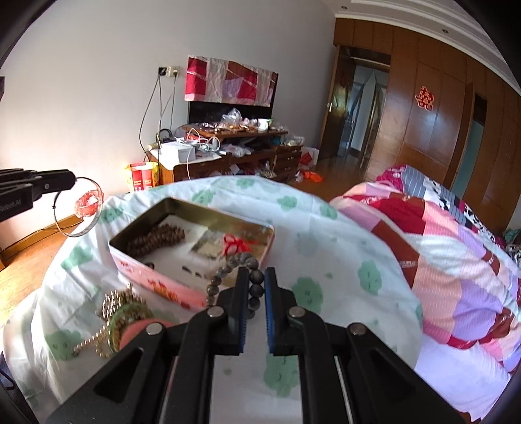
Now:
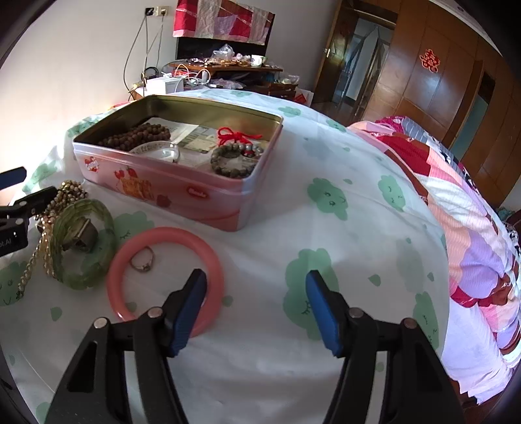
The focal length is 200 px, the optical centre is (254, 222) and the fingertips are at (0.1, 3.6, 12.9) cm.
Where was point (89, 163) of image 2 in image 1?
[124, 265]
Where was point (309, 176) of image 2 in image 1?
[295, 276]
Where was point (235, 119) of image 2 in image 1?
[237, 225]
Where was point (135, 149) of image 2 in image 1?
[158, 251]
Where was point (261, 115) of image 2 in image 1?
[257, 226]
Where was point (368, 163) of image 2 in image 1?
[351, 251]
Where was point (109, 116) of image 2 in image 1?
[135, 220]
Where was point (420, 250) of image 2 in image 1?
[386, 330]
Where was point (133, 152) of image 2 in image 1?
[157, 259]
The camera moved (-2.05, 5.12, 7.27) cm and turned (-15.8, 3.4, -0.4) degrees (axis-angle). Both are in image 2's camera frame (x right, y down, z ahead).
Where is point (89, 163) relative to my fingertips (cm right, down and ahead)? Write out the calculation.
Match in image 1: (124, 265)
Lens distortion: too large to triangulate
Estimated depth ≈ 13.5 cm
Right of the camera ≈ -15.7 cm
Down from the camera ≈ -5.6 cm
From the fingertips = (right, down, depth) − fingertips = (-15.7, -5.6, 13.5) − (0.1, 3.6, 12.9) = (-15.8, -9.2, 0.6) cm
Between the fingers? no
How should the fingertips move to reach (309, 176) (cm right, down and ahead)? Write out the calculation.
Match in image 1: (295, 276)
Lens distortion: too large to triangulate
Estimated depth ≈ 21.4 cm
Right of the camera ≈ 6.1 cm
Down from the camera ≈ -5.1 cm
From the fingertips = (right, down, depth) − fingertips = (6.1, -5.1, 21.4) − (0.1, 3.6, 12.9) = (6.0, -8.7, 8.5) cm
Between the fingers? no
